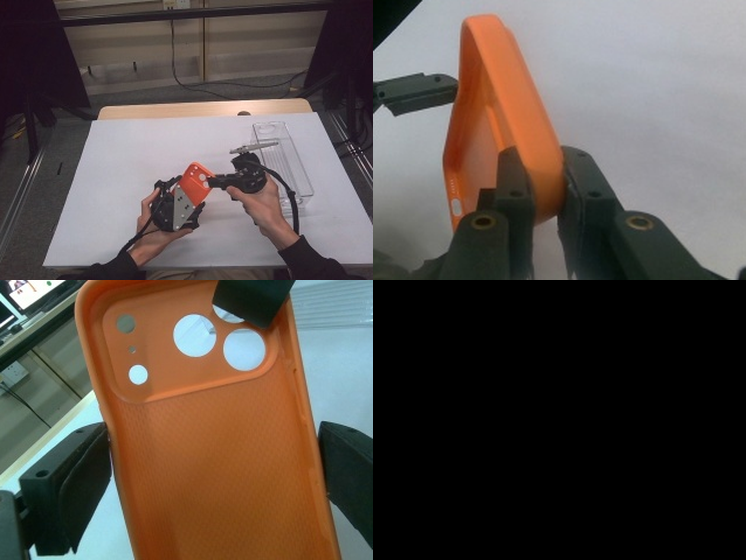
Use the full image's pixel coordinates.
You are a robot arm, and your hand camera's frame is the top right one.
Seen from the camera, the surface at 742,228 lies at a depth of 187 mm.
Seen from the camera, the surface at 726,221 lies at a depth of 191 mm.
Seen from the camera, the surface at 681,158 lies at a depth of 217 mm.
